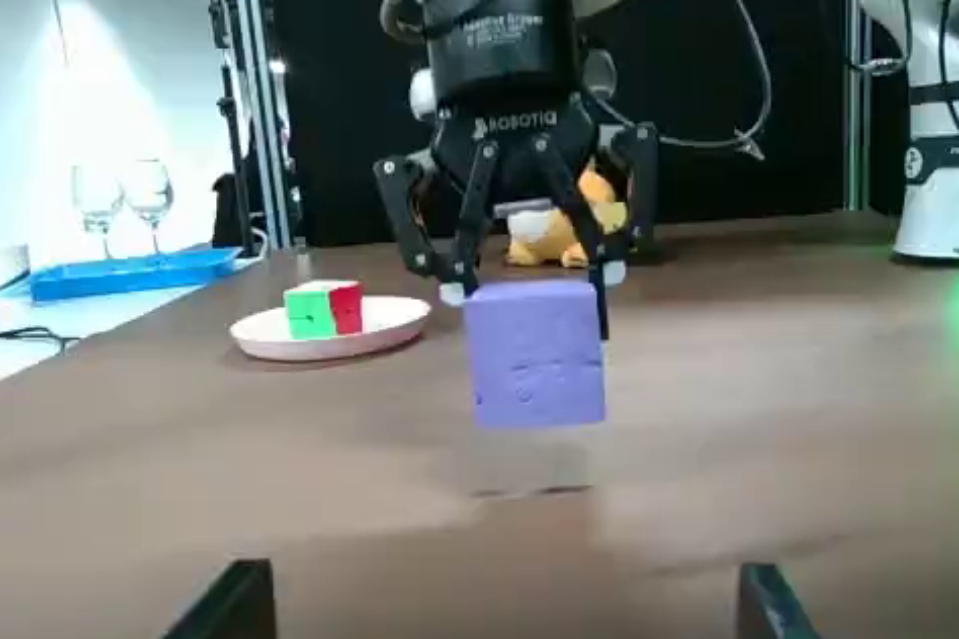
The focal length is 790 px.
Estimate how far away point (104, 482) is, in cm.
43.5
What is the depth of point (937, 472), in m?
0.378
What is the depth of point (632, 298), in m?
0.844
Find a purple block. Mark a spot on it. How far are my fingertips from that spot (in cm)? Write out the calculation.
Where the fingertips would meet: at (510, 573), depth ≈ 15.6 cm
Purple block: at (533, 328), depth ≈ 32.7 cm
Forward = object depth - fingertip depth = 32.7 - 15.6 = 17.1 cm
Right of the fingertips ≈ 0.1 cm
Down from the fingertips ≈ -4.6 cm
Straight-line distance = sqrt(forward^2 + right^2 + down^2) = sqrt(17.1^2 + 0.1^2 + (-4.6)^2) = 17.7 cm
